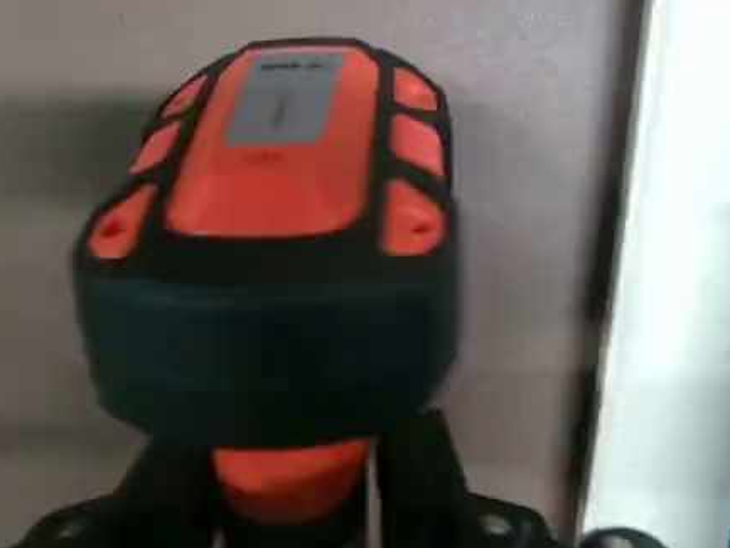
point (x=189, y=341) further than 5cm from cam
yes
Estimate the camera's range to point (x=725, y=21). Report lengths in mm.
approx. 165mm
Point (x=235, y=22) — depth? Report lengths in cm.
approx. 17.3cm
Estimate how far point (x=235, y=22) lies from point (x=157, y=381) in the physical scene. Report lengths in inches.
approx. 4.8in
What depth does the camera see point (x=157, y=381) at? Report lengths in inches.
approx. 3.3in
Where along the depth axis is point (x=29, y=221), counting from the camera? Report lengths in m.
approx. 0.192m
